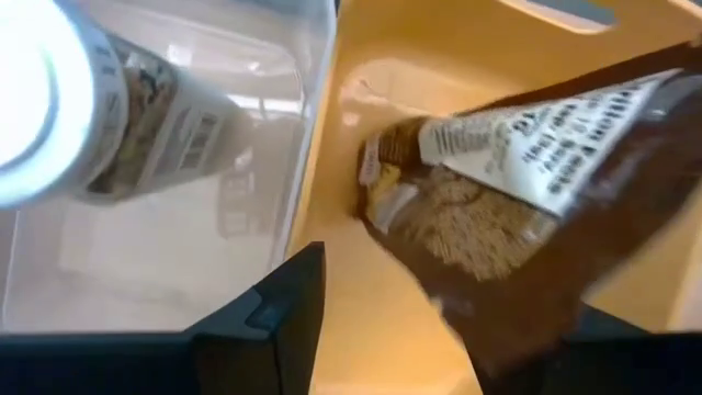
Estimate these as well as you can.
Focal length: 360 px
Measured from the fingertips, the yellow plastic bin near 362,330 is 101 millimetres away.
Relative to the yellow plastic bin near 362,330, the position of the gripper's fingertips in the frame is higher.
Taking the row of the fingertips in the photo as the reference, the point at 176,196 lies above it.
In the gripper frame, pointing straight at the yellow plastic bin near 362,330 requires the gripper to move down.
